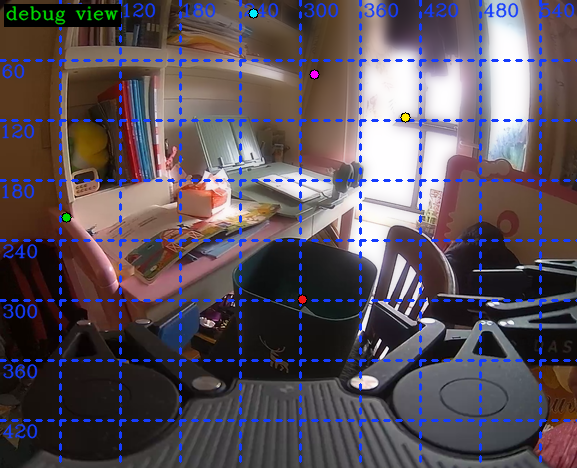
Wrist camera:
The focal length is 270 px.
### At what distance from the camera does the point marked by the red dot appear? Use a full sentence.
Relative to the camera, the point marked by the red dot sits at a depth of 601 millimeters.

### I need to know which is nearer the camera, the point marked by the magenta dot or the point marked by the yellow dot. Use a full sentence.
When the point marked by the magenta dot and the point marked by the yellow dot are compared by distance to the camera, the closer is the point marked by the magenta dot.

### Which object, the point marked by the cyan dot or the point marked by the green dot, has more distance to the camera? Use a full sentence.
Of the two, the point marked by the cyan dot and the point marked by the green dot, the farther is the point marked by the cyan dot.

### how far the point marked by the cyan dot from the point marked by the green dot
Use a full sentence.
Measured in 3D, the distance from the point marked by the cyan dot to the point marked by the green dot is 995 millimeters.

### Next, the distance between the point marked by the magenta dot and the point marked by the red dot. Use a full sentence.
The Euclidean distance from the point marked by the magenta dot to the point marked by the red dot measures 1173 millimeters.

